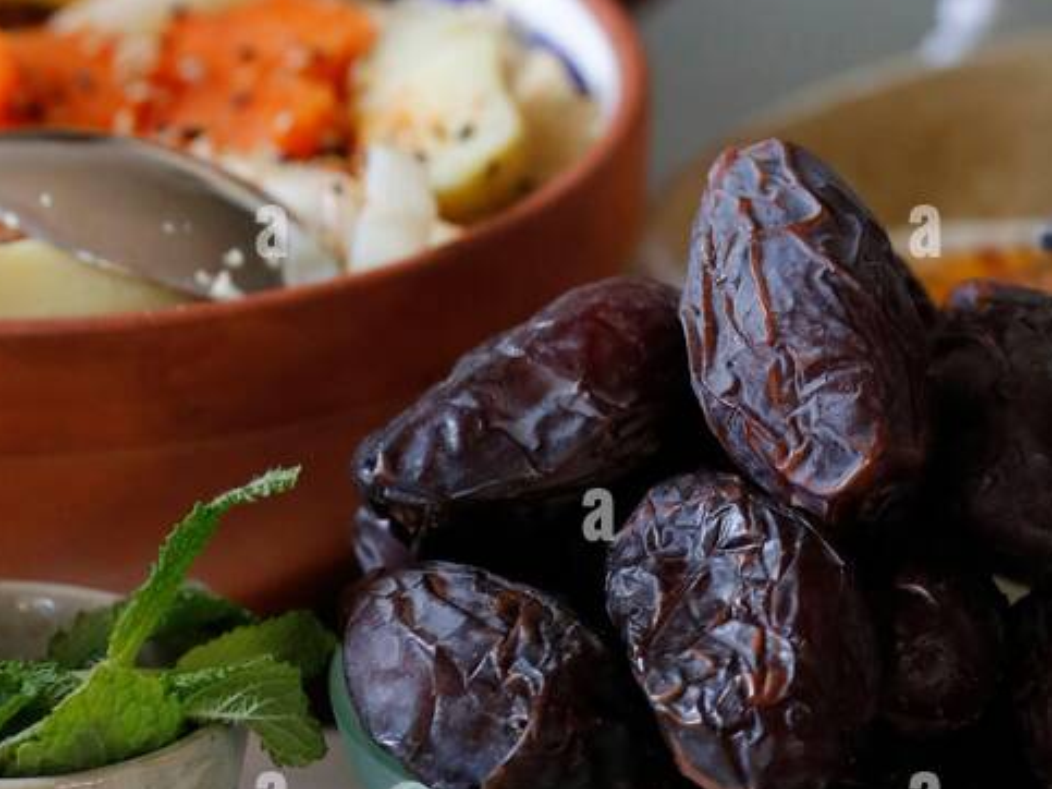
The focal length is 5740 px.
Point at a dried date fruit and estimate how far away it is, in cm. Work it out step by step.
Location: (806, 336)
Edges: (752, 149), (861, 524)
Size in pixels = √((861 - 752)² + (524 - 149)²) = 391 px
Real size ≈ 4.4 cm
Depth = focal length · real size / size in pixels = 5740 · 4.4 / 391 = 64.6 cm
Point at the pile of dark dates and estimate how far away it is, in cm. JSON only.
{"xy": [800, 548], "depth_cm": 64.3}
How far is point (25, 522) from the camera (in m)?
0.69
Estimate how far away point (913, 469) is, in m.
0.65
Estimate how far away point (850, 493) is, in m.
0.64
